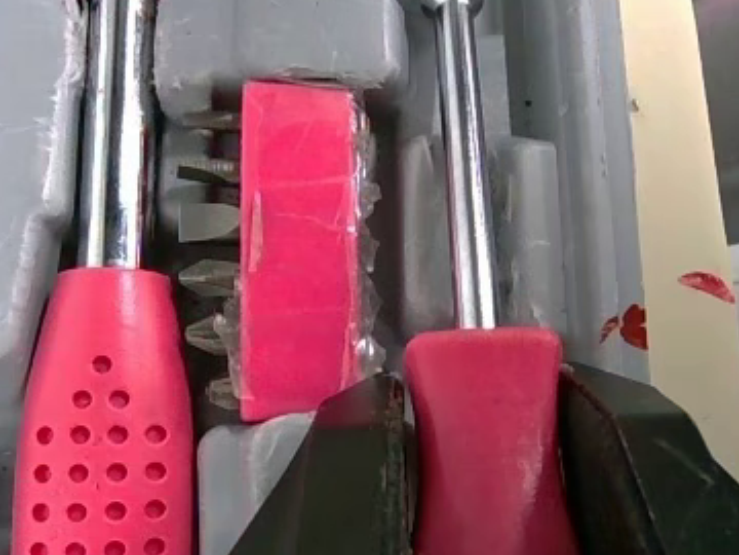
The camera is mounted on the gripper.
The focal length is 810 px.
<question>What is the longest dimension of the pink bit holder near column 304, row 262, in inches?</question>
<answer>1.8 inches</answer>
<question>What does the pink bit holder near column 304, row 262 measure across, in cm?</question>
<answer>1.5 centimetres</answer>
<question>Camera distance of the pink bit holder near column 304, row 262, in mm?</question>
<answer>107 millimetres</answer>
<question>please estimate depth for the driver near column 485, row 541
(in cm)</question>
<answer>8.1 centimetres</answer>
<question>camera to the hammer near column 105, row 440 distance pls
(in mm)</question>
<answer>98 millimetres</answer>
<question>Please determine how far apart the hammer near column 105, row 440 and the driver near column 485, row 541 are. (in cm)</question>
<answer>4.9 centimetres</answer>
